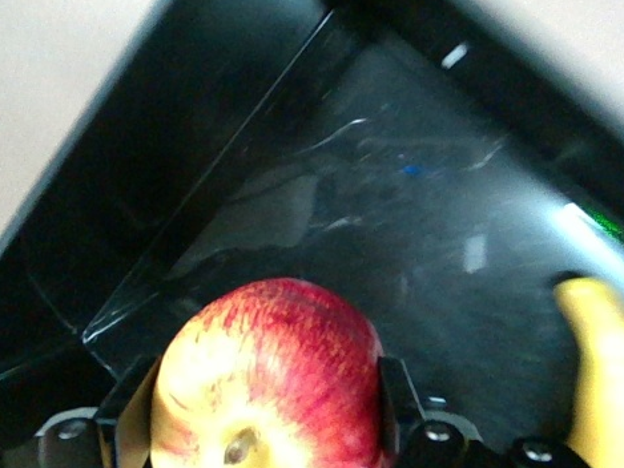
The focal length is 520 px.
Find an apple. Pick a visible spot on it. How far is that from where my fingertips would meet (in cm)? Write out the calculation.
Where the fingertips would meet: pixel (268, 400), depth ≈ 16.4 cm
Apple: pixel (265, 398), depth ≈ 13.1 cm
Ahead = object depth - fingertip depth = 13.1 - 16.4 = -3.3 cm
Right of the fingertips ≈ 0.1 cm
Down from the fingertips ≈ -1.3 cm
Straight-line distance = sqrt(ahead^2 + right^2 + down^2) = sqrt((-3.3)^2 + 0.1^2 + (-1.3)^2) = 3.5 cm
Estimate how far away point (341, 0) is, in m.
0.219
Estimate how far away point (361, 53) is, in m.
0.225
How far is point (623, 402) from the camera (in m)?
0.187
